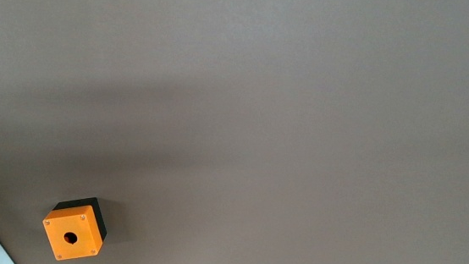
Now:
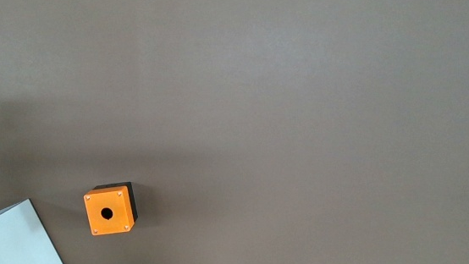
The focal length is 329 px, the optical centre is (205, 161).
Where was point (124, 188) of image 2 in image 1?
[89, 208]
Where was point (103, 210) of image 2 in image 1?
[66, 234]
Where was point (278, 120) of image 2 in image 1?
[258, 128]
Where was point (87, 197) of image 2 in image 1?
[47, 221]
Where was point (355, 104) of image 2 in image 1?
[344, 110]
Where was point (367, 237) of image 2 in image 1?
[350, 245]
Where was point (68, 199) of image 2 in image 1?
[26, 217]
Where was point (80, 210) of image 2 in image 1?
[41, 229]
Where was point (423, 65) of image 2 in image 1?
[420, 66]
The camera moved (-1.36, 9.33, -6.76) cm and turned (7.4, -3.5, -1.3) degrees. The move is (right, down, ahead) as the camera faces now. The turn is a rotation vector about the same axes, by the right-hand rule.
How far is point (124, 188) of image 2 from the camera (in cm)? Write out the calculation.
Same point in image 1: (89, 208)
Lens distortion: small
Corrected for the turn = (89, 208) rotated by (-7.4, 3.5, 1.3) degrees = (107, 249)
Parallax in y = 249 - 188 = 61 px
Pixels from centre = 249 - 161 = 88 px
Depth = (focal length × move down - pixels from centre × move ahead) / parallax = (329 × 9.33 - 88 × (-6.76)) / 61 = (3069.57 - (-594.88)) / 61 = 3664.45 / 61 = 60.1 cm
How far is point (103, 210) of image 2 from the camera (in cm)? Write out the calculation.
Same point in image 1: (66, 234)
Lens distortion: small
Corrected for the turn = (66, 234) rotated by (-7.4, 3.5, 1.3) degrees = (82, 275)
Parallax in y = 275 - 210 = 65 px
Pixels from centre = 275 - 161 = 114 px
Depth = (focal length × move down - pixels from centre × move ahead) / parallax = (329 × 9.33 - 114 × (-6.76)) / 65 = (3069.57 - (-770.64)) / 65 = 3840.21 / 65 = 59.1 cm
